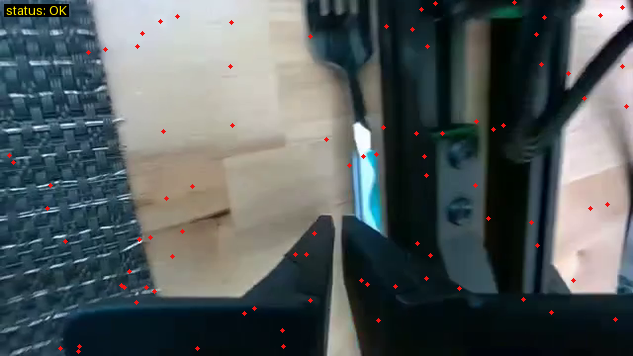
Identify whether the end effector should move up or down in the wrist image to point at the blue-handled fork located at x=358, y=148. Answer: up
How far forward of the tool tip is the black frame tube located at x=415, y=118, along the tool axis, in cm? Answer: 0.5
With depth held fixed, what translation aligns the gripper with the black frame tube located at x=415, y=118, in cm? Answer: right 2.1, up 3.8
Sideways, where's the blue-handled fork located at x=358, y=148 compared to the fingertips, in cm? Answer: right 0.5
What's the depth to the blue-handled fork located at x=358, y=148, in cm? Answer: 11.5
